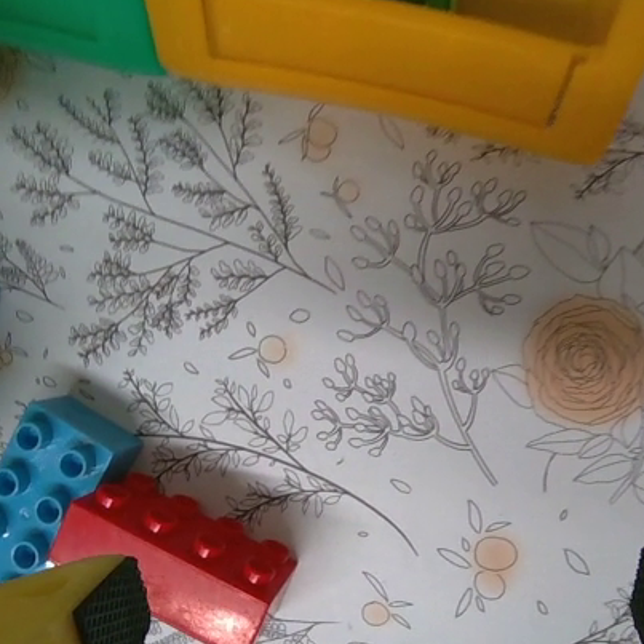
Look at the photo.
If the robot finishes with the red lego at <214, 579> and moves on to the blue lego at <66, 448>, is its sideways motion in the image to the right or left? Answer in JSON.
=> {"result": "left"}
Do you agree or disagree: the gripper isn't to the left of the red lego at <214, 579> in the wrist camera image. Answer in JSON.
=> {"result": "agree"}
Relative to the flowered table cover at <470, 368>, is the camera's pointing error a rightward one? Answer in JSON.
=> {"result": "no"}
